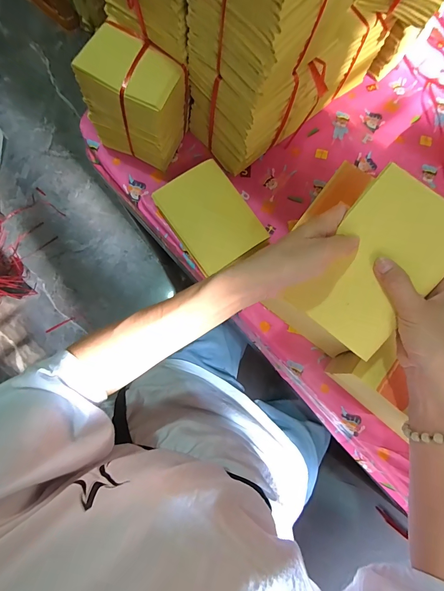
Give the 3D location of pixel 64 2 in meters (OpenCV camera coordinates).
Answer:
(-0.688, -1.283, 1.338)

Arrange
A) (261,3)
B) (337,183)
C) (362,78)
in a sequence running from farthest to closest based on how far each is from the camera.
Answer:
(362,78), (337,183), (261,3)

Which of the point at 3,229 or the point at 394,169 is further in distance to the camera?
the point at 3,229

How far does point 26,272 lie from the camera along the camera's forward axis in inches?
47.22

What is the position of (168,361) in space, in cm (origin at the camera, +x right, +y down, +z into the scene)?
(-10.6, 13.1, 60.4)

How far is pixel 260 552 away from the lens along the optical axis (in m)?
0.23

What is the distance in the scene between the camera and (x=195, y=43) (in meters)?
0.36

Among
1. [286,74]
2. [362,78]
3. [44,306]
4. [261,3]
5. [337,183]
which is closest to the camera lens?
[261,3]

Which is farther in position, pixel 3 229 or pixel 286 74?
pixel 3 229

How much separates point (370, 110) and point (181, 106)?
14.11 inches

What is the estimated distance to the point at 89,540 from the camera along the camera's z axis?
0.622 ft

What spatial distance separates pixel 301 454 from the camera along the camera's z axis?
1.919 feet

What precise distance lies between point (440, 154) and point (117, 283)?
108.7 centimetres

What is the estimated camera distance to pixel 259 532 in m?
0.25

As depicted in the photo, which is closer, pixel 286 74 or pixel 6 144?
pixel 286 74

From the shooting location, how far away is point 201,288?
276 millimetres

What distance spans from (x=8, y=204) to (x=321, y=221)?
138.7 cm

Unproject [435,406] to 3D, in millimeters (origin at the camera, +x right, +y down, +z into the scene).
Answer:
(193, 101, 276)

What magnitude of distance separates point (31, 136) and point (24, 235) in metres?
0.45

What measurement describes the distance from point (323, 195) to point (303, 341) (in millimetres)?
218

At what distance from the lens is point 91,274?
122.6 cm

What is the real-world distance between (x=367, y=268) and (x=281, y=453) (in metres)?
0.41

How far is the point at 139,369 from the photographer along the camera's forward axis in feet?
1.06
